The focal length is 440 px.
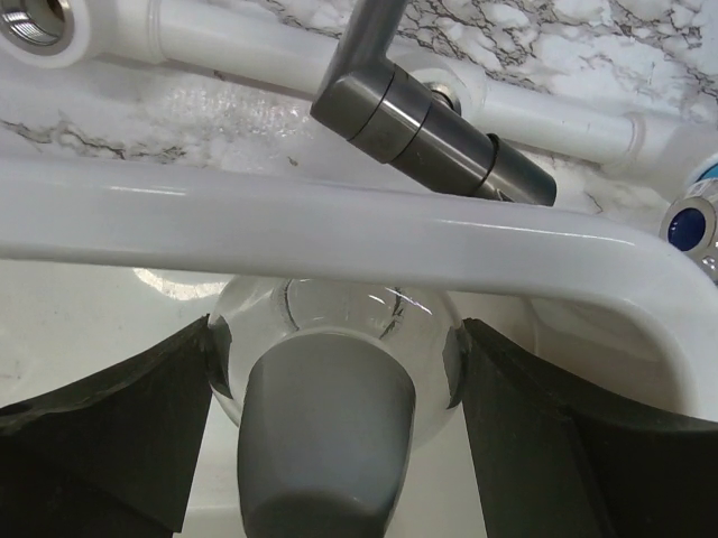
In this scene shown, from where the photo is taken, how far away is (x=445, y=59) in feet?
0.664

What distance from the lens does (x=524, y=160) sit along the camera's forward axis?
15.0 centimetres

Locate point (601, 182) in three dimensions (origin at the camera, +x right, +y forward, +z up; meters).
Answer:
(0.141, 0.257, 0.054)

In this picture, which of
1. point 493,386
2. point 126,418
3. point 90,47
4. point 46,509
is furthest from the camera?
point 90,47

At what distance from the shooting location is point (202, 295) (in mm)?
238

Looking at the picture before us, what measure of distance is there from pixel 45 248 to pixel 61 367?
205mm

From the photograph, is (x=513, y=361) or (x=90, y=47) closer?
(x=513, y=361)

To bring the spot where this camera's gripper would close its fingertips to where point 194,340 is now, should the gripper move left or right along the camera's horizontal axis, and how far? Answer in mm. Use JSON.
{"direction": "left", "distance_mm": 41}

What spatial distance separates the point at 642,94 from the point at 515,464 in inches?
9.57

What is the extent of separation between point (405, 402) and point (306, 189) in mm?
62

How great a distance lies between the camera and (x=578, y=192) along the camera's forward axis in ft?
0.841

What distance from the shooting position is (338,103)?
0.426 feet

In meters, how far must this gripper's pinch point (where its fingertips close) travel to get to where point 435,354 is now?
0.033

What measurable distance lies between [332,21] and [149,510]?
0.216 metres

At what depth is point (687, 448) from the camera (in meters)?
0.047

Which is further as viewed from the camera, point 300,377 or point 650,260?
point 300,377

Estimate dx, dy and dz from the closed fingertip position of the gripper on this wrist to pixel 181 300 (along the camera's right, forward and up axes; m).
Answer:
(-0.092, 0.089, 0.004)

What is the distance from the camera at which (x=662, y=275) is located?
84mm

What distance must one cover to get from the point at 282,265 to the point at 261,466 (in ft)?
0.148

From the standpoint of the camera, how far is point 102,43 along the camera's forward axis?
0.553 ft

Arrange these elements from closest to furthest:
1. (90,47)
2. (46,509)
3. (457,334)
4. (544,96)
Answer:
(46,509), (457,334), (90,47), (544,96)

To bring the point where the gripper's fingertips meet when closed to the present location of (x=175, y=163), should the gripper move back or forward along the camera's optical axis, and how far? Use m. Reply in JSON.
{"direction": "forward", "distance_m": 0.072}

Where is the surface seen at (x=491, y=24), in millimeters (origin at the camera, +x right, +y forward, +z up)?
(68, 226, 130)

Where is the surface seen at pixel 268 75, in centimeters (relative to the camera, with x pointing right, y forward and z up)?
(-4.4, 20.5, 9.3)

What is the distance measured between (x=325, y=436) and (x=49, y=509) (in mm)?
50

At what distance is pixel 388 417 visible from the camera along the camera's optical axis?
10.6 centimetres
